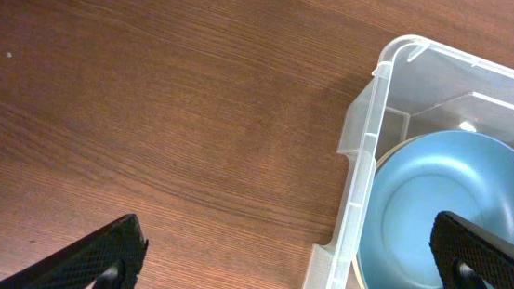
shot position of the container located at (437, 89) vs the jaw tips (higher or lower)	Higher
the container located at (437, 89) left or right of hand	Right
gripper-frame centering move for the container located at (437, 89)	14.1 cm to the right / 2.7 cm down
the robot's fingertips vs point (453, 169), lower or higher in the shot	Lower
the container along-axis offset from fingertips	20.4 cm
